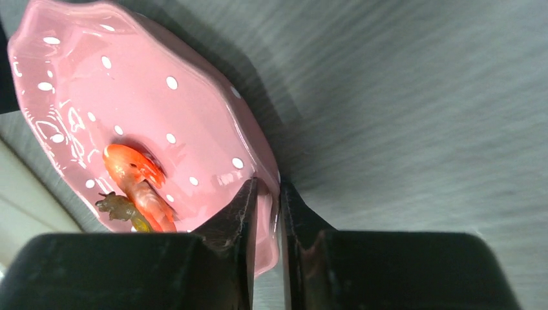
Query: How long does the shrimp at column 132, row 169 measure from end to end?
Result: Approximately 0.065 metres
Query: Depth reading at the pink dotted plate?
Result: Approximately 0.155 metres
